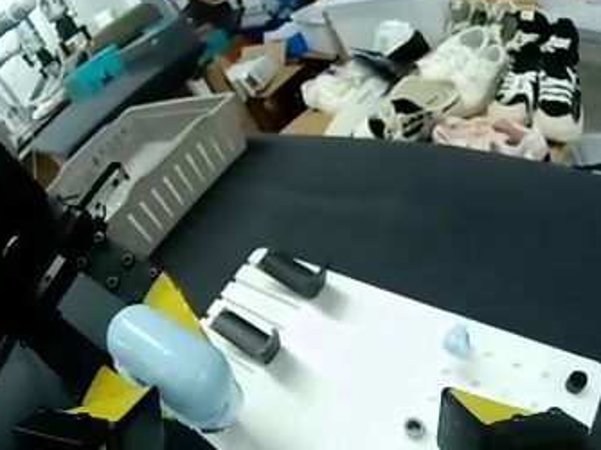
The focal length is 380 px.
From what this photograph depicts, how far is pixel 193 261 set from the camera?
1.269 feet

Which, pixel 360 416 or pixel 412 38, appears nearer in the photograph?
pixel 360 416

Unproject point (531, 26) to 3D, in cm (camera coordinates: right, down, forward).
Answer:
(63.1, -56.4, 80.2)

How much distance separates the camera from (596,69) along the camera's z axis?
1537mm

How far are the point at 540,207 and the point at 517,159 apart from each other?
66 mm

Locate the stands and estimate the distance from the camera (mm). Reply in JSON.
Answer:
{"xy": [294, 276], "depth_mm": 278}

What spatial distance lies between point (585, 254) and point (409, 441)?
18.5 centimetres

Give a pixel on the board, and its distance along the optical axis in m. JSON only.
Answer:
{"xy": [346, 414], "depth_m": 0.213}

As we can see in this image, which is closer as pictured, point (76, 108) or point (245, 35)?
point (76, 108)

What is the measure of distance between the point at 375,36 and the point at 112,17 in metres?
4.040

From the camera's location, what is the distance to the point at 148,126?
666 millimetres

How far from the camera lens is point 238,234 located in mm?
388

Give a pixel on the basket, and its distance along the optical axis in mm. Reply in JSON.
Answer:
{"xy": [168, 170], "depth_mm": 423}

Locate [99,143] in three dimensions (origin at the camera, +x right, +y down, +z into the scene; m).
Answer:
(-0.379, -0.162, 0.639)

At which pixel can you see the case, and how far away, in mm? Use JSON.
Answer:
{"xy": [179, 366], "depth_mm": 115}

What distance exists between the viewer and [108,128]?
25.44 inches

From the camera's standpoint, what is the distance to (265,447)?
0.708 ft

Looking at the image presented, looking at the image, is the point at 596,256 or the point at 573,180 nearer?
the point at 596,256

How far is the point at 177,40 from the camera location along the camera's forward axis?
1.282 metres

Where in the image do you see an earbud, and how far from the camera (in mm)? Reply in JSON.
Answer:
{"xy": [457, 339], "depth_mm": 186}

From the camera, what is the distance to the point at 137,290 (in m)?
0.143

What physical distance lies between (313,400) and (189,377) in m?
0.138
